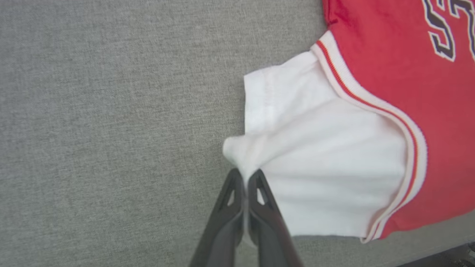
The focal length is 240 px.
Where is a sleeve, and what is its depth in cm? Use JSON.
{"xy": [324, 177], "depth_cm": 14.7}
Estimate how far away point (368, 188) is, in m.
0.155
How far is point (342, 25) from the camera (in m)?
0.159
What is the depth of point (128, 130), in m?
0.135
